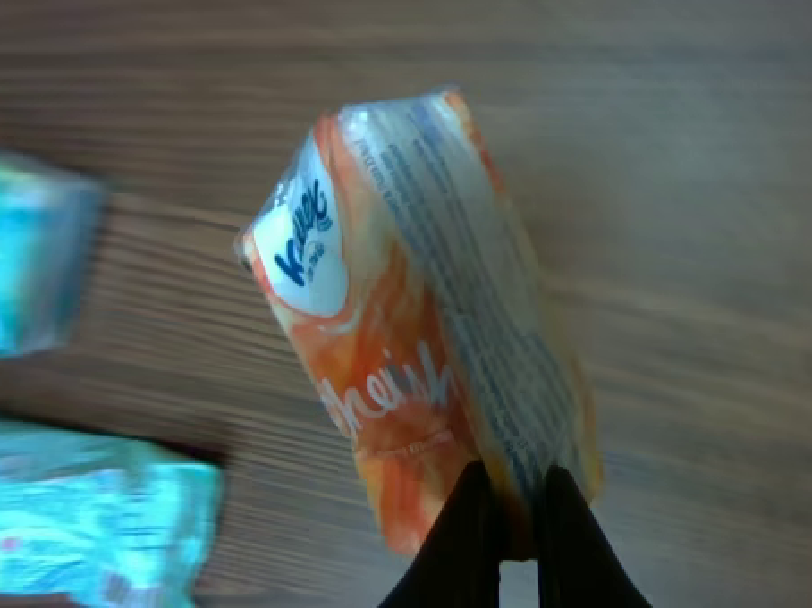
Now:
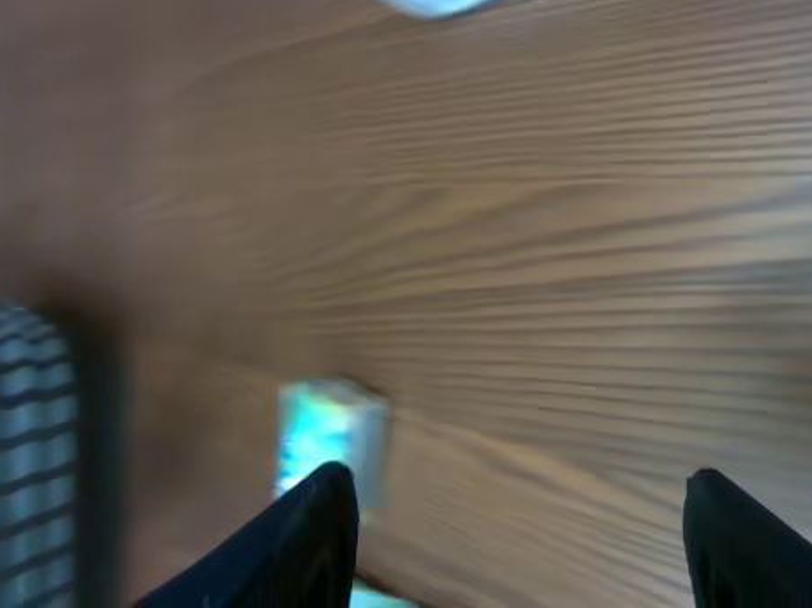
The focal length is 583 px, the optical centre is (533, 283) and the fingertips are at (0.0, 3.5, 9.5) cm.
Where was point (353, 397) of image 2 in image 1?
[44, 169]
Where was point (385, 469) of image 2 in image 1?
[96, 264]
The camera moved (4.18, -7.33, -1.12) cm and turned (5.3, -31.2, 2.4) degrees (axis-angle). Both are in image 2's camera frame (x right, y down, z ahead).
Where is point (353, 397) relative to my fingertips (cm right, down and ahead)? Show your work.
Same point in image 1: (44, 169)
Lens distortion: small
Corrected for the turn = (44, 169) rotated by (-5.3, 31.2, -2.4) degrees = (443, 254)
Shift in y = 254 - 397 = -143 px
Pixels from centre = 254 - 283 = -29 px
Depth = (focal length × move down - pixels from centre × move ahead) / shift = (583 × (-7.33) - (-29) × (-1.12)) / (-143) = (-4273.39 - 32.48) / (-143) = -4305.87 / (-143) = 30.1 cm
Right of the camera = (x - centre x) × depth / focal length = (353 - 533) × 30.1 / 583 = -9.3 cm
Down from the camera = (y - centre y) × depth / focal length = (397 - 283) × 30.1 / 583 = 5.9 cm
Offset = (right, down, depth) - fingertips = (-9.3, 5.9, 30.1) - (0.0, 3.5, 9.5) = (-9.3, 2.4, 20.6) cm
Would the fingertips close on that exact spot? no
